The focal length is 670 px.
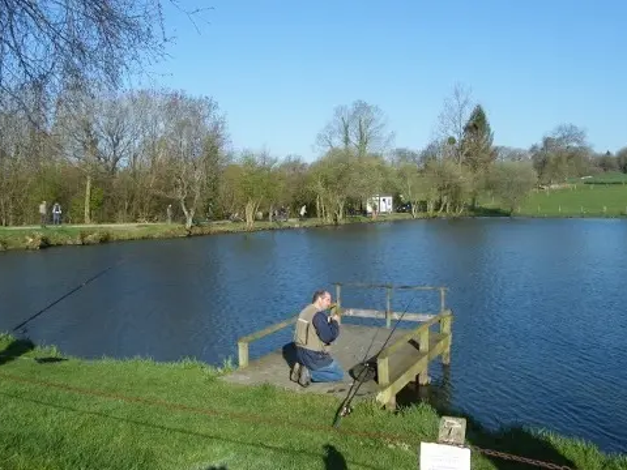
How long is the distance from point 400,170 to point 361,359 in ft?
219

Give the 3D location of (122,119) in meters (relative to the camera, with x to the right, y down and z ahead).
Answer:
(-13.05, -7.89, 46.03)

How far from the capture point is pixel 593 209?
7831 cm

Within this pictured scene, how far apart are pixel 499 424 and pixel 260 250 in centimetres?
3141

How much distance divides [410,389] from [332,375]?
3.53 meters

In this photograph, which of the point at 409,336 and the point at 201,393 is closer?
the point at 201,393

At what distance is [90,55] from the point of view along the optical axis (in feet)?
25.3

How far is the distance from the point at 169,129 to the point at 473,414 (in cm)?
4495

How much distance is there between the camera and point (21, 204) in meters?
51.6

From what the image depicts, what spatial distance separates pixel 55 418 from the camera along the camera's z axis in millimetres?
7992

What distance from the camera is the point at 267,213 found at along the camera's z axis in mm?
68947

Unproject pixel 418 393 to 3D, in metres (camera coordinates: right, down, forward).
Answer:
(2.12, 3.19, 13.48)

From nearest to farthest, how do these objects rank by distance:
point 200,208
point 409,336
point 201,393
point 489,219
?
1. point 201,393
2. point 409,336
3. point 200,208
4. point 489,219

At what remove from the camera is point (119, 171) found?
55.7 m

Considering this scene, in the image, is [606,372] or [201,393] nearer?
[201,393]

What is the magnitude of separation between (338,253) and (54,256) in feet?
52.8

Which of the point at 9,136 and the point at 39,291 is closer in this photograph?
the point at 9,136

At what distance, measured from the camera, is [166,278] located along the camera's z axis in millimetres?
29513

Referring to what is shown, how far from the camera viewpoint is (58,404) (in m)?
8.73

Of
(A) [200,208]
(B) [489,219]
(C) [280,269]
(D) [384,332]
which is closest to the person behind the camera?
(D) [384,332]

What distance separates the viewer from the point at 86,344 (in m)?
17.4

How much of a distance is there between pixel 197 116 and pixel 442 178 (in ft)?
108

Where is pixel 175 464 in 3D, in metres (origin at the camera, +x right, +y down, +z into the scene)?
(-1.39, 2.32, 6.82)
